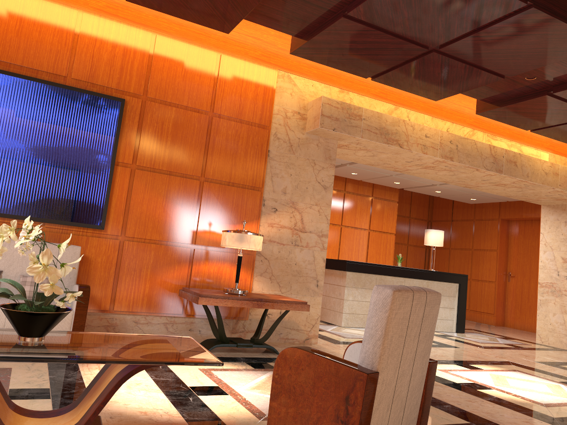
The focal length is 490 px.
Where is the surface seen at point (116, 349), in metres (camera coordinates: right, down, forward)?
(-0.84, 0.78, 2.45)

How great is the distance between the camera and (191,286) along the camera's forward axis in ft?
18.6

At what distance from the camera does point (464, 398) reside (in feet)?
14.2

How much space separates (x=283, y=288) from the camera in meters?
6.25

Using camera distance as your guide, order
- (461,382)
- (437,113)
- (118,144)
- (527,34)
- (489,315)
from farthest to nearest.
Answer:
(489,315), (437,113), (118,144), (461,382), (527,34)

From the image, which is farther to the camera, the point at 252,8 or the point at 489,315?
the point at 489,315

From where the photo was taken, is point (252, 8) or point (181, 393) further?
point (252, 8)

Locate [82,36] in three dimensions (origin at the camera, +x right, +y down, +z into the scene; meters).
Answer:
(-2.18, -1.70, 5.32)

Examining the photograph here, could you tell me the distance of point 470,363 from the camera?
6240 millimetres

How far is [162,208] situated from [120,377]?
11.0 feet

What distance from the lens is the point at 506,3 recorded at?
13.1 ft

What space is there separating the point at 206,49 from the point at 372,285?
5.12 meters

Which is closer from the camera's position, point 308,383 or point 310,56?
point 308,383

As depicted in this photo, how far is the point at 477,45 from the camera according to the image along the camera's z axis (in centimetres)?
474

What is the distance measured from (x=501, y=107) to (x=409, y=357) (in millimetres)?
4834

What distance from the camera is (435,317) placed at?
263 centimetres

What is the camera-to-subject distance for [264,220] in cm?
619

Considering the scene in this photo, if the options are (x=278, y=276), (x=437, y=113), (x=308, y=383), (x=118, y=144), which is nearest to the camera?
(x=308, y=383)

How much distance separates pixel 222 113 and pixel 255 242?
1.75 meters

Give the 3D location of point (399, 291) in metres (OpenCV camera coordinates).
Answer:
(0.55, 0.47, 2.32)

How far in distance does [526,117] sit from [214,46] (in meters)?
4.21

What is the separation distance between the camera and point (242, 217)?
6.01 meters

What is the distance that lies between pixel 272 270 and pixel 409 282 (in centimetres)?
397
